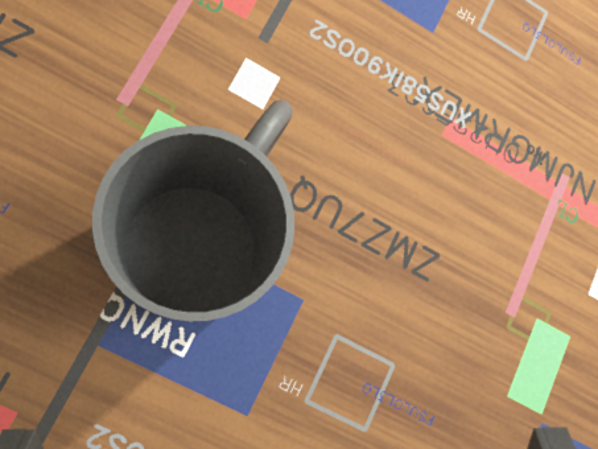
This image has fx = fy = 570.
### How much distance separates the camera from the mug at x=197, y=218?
29.5cm.

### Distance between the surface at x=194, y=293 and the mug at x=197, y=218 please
3.8cm.

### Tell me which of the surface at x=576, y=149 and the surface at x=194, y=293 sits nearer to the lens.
The surface at x=194, y=293.

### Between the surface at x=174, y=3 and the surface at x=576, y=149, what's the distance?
25.3cm.

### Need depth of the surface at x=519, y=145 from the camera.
34.6cm.

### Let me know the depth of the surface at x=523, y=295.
33.1cm.

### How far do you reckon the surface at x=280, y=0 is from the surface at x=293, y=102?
5.9cm.

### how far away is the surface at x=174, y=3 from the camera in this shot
31.5cm.

